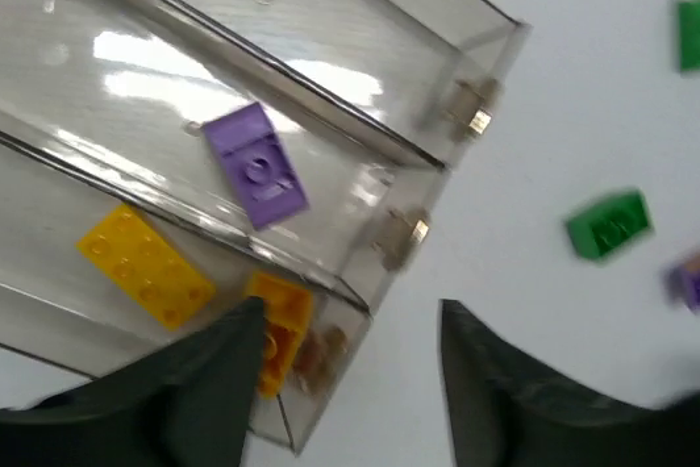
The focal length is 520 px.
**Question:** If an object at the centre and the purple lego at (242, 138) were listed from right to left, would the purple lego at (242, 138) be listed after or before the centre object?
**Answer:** After

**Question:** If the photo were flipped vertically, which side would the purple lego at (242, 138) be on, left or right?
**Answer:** Left

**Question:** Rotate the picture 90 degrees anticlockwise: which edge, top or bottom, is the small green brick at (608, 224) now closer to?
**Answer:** Top

